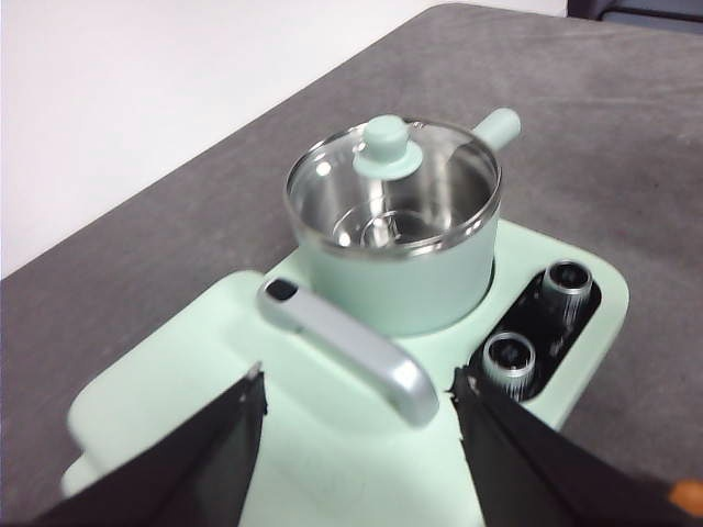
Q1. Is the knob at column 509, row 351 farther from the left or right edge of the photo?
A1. Left

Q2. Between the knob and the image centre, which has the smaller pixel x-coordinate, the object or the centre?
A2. The centre

